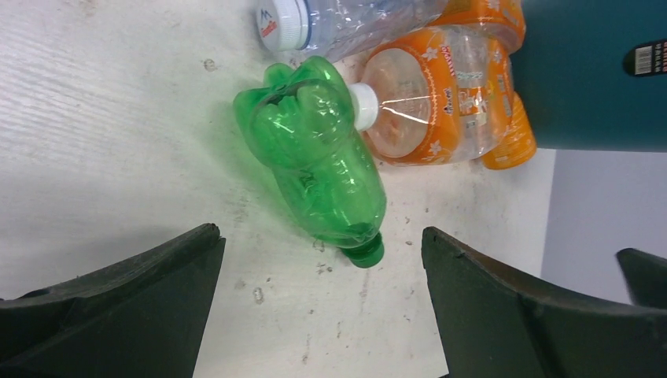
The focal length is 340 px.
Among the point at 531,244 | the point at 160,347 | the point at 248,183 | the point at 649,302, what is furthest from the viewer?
the point at 531,244

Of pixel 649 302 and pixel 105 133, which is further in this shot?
pixel 649 302

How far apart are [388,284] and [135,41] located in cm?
27.3

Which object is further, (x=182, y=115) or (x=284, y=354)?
(x=284, y=354)

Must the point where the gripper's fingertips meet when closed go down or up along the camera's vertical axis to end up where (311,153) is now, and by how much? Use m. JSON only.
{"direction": "up", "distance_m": 0.037}

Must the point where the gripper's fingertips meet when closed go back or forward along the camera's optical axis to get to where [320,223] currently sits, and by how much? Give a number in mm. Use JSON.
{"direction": "forward", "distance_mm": 58}

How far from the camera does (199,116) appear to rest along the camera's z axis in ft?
0.619

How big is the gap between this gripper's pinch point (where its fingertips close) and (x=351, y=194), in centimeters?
5.4

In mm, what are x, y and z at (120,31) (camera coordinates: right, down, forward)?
(-100, -77, 159)

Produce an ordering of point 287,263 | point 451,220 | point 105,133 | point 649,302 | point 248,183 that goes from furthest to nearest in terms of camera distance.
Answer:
point 451,220, point 649,302, point 287,263, point 248,183, point 105,133

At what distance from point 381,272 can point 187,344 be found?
222mm

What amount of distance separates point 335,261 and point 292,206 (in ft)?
0.280

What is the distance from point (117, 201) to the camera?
164mm

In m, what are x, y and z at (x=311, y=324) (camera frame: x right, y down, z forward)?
(-0.016, 0.100, 0.259)

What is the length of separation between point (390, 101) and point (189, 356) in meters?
0.197

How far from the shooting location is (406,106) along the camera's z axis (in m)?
0.238

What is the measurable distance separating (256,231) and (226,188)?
0.035 meters

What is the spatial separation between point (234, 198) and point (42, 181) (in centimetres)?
9.1

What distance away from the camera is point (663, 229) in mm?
612

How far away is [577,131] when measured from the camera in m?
0.387

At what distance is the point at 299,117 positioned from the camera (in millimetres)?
160

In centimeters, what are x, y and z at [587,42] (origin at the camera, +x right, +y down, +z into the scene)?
(25.9, -15.2, 34.0)

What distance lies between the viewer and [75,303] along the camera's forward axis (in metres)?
0.065

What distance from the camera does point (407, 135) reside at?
0.245m

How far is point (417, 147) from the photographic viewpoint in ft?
0.809

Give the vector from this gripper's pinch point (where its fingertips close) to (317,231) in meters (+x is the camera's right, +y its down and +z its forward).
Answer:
(-0.004, 0.007, 0.066)

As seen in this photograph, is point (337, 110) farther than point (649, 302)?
No
